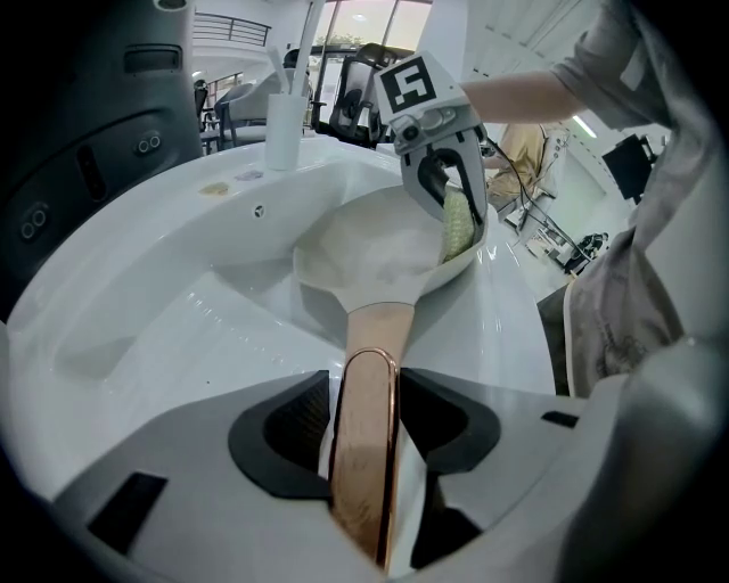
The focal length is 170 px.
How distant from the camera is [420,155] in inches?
6.52

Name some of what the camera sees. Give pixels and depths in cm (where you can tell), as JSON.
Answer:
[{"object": "sink", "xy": [171, 297]}, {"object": "pan", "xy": [370, 246], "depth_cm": 34.7}]

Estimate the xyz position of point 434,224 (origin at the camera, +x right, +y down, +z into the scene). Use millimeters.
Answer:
(133, -121, 303)

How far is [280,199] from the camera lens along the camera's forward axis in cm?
22.8

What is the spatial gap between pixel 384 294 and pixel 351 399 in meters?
0.08

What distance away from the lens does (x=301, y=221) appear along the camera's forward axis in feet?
0.96

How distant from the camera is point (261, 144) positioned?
222mm

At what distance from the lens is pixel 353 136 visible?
3.804ft

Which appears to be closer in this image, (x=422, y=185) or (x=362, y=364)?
(x=362, y=364)

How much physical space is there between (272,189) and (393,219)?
0.24 meters

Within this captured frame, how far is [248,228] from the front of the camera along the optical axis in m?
0.20

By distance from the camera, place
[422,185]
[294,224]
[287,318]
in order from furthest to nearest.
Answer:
[294,224]
[287,318]
[422,185]

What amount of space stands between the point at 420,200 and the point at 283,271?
0.23m

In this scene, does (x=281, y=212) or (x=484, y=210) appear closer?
(x=484, y=210)

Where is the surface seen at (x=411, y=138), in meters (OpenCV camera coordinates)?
(0.053, -0.167, 0.151)

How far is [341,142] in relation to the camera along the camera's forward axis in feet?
1.23

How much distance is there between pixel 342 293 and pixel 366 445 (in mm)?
115

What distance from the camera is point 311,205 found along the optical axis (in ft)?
0.98
